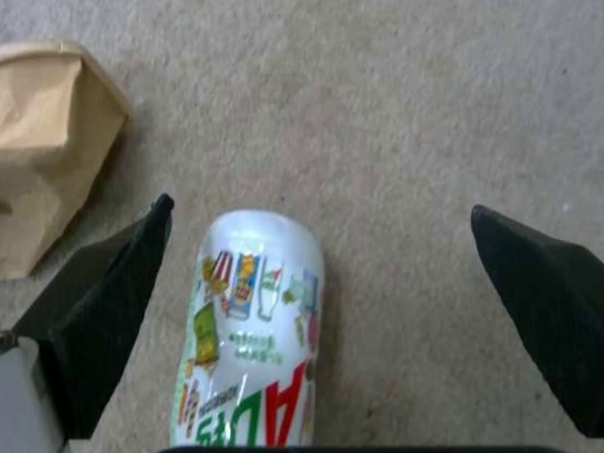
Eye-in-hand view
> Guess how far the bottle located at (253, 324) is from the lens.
approximately 116 mm
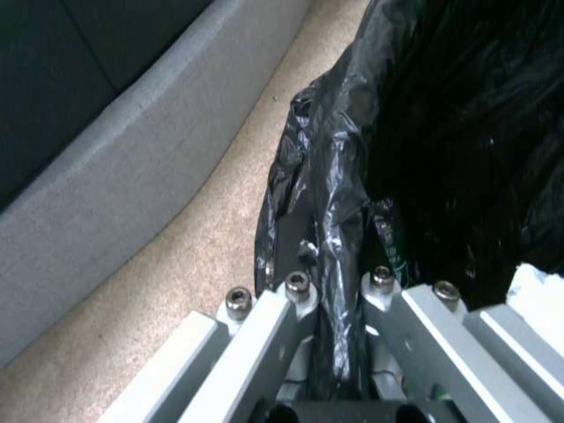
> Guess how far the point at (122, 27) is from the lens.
approximately 375 mm
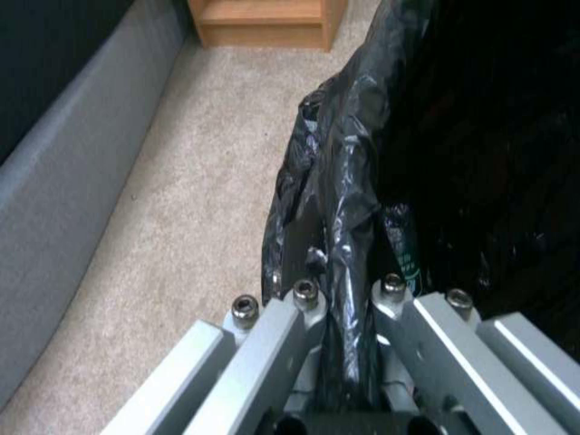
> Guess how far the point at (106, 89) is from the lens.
approximately 590 mm
